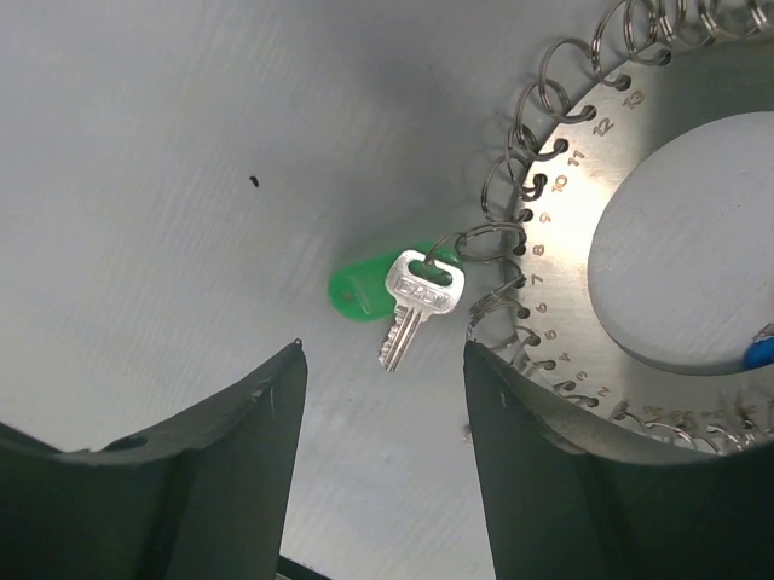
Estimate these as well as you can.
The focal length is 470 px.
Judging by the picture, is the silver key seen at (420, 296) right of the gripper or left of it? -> right
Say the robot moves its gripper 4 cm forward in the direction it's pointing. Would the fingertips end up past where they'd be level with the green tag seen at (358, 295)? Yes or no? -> yes
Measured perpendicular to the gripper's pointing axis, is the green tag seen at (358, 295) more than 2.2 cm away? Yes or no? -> no
